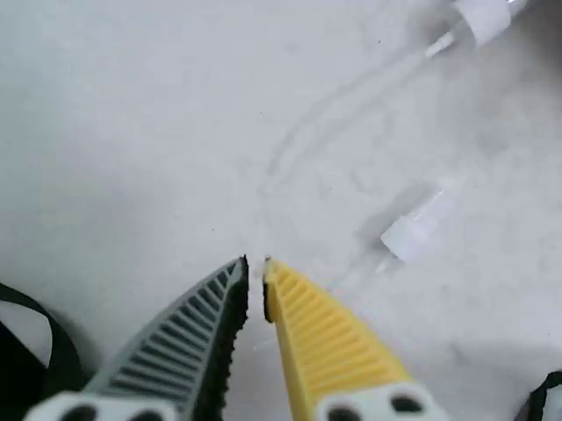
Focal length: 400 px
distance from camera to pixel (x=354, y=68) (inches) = 7.8
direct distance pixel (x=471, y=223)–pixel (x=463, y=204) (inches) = 0.5
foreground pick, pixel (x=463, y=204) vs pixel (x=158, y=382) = pixel (x=158, y=382)
